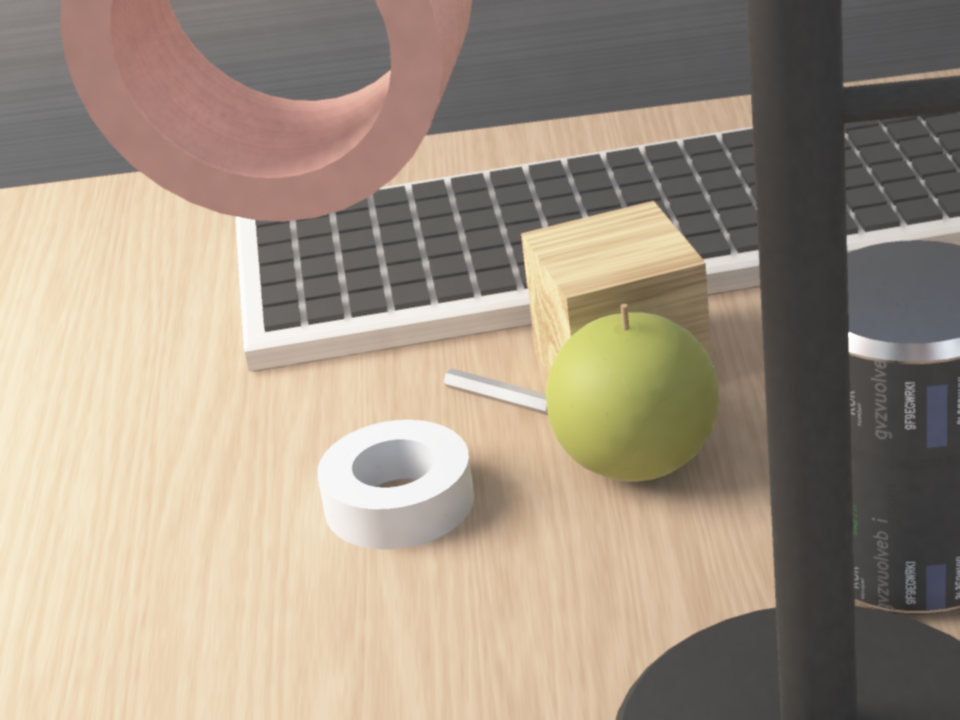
### depth from camera for the keyboard at [476, 222]
It's roughly 93.9 centimetres from the lens.

### The surface at [578, 503]: less than 40 centimetres from camera? True or false?
False.

### How far from the camera would you say the surface at [544, 210] is?
Close to 94.1 centimetres.

### Which sits further from the lens, the surface at [755, 6] or the surface at [165, 659]?
The surface at [165, 659] is further.

### how far away is the surface at [146, 26] from the camera in this shot
Looks like 56.8 centimetres.

